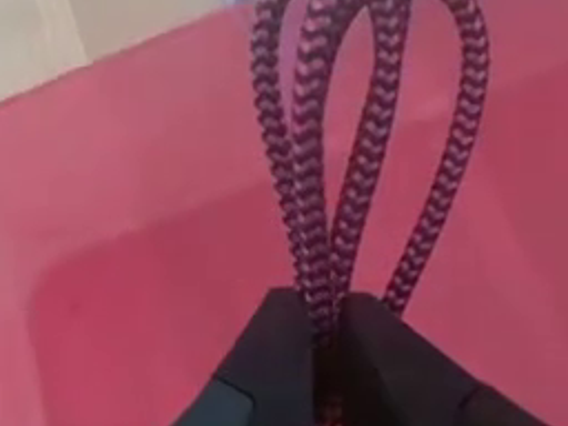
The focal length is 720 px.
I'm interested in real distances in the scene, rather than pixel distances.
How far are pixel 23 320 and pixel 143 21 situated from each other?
0.099 meters

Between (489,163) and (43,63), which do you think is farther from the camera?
(43,63)

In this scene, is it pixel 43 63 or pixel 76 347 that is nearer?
pixel 76 347

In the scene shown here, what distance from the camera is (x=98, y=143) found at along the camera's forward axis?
0.177m

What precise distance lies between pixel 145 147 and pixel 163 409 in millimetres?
69

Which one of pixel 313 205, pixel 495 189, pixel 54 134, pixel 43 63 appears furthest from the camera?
pixel 43 63

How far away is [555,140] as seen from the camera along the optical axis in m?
0.189

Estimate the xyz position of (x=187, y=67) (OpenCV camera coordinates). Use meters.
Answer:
(-0.022, -0.033, 0.165)

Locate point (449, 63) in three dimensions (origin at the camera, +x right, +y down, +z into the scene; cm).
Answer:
(4.5, -4.1, 20.0)

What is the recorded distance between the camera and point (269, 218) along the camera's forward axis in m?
0.200

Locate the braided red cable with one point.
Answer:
(342, 109)

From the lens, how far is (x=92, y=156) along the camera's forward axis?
18.1 centimetres

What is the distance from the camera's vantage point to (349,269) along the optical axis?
10.1 cm

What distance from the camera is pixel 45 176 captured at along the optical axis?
0.595ft

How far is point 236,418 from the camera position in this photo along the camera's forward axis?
6.6cm

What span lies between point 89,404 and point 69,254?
0.142 ft

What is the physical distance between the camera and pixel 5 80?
0.763ft

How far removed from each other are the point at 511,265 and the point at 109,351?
0.109 metres
